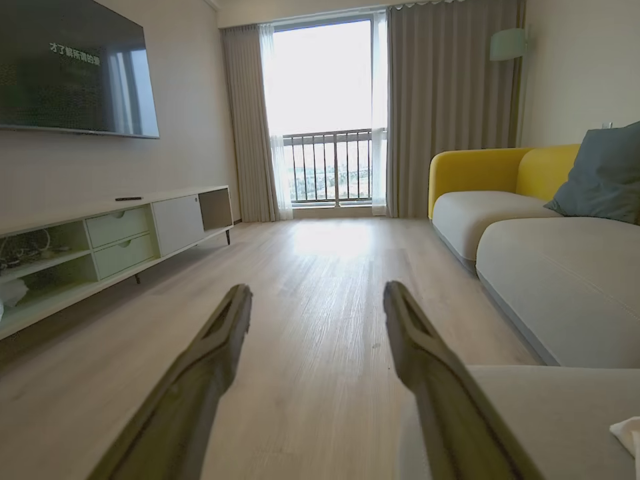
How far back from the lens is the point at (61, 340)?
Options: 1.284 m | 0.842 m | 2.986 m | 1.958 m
1.284 m
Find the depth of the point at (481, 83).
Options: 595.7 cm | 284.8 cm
284.8 cm
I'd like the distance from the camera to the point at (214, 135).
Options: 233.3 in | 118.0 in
118.0 in
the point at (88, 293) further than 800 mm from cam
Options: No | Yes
Yes
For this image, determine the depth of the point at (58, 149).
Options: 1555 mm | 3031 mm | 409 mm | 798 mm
1555 mm
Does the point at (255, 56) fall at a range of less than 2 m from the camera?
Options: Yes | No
No
